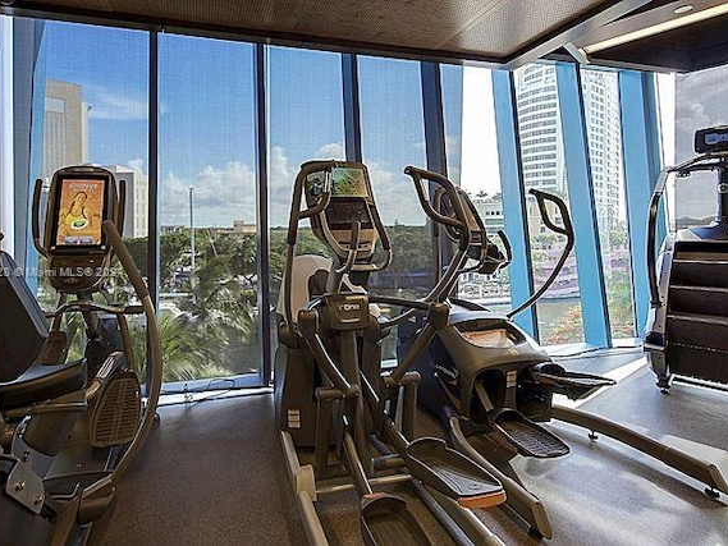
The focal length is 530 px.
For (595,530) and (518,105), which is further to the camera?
(518,105)

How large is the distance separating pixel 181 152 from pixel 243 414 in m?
2.23

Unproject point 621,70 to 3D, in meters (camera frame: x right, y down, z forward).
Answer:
(2.96, -2.33, 6.16)

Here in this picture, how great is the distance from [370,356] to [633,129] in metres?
4.92

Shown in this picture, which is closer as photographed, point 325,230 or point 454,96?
point 325,230

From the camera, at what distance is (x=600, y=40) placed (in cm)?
506

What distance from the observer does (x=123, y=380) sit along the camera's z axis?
9.86 ft

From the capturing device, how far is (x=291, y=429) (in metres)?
2.98

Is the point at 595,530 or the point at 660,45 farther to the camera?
the point at 660,45

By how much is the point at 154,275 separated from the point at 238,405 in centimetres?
130

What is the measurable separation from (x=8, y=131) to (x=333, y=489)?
140 inches

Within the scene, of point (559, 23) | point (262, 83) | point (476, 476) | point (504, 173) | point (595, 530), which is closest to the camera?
point (476, 476)

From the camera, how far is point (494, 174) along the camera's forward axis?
18.2 ft

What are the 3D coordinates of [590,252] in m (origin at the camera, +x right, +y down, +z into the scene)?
(2.48, -0.22, 5.84)

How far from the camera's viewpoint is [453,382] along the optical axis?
318 centimetres

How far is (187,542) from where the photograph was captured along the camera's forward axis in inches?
87.0

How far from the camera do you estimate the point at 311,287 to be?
354cm

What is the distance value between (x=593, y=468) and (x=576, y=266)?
3443mm

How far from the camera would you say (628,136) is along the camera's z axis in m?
6.26

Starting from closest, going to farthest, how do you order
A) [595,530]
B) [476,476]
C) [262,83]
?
[476,476]
[595,530]
[262,83]

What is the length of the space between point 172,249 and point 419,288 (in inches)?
91.3

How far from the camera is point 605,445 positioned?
3.14 meters

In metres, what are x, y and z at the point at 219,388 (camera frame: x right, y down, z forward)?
(-1.23, 0.98, 4.46)
